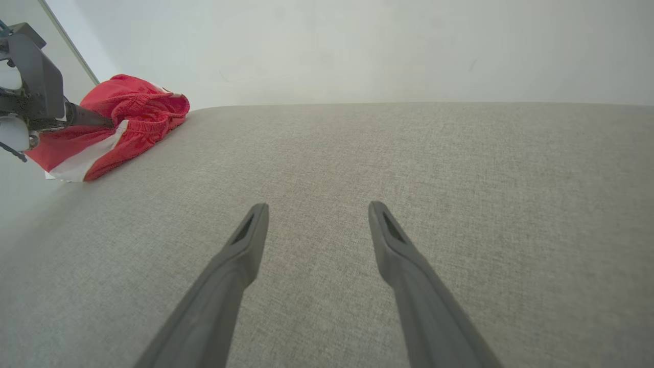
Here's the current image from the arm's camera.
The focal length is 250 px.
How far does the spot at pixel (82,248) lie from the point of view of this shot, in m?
0.220 meters
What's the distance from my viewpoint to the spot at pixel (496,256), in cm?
12.5 centimeters
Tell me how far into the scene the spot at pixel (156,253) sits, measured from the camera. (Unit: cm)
18.7 centimeters
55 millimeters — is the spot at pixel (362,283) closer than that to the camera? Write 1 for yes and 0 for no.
0
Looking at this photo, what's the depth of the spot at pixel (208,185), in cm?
23.7 centimeters
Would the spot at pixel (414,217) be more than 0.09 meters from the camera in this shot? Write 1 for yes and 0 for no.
1
